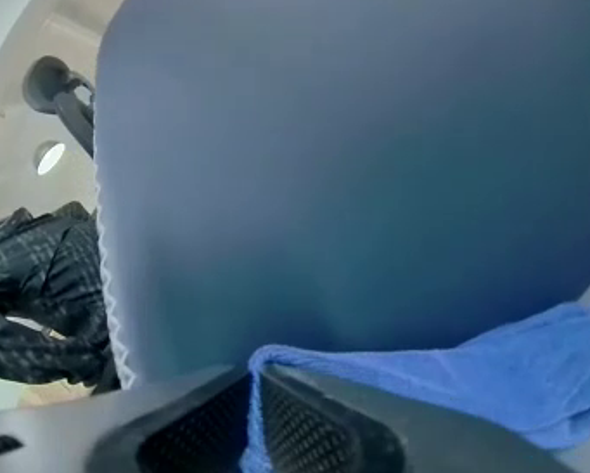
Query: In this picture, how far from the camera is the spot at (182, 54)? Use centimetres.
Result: That's 9.9 cm.
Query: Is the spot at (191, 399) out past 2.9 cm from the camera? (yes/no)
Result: yes
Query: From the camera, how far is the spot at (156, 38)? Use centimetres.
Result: Approximately 9.7 cm.
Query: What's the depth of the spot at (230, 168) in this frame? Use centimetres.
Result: Around 10.9 cm.
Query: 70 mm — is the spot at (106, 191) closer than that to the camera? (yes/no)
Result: no
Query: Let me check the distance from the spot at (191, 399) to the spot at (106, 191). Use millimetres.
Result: It's about 101 mm.
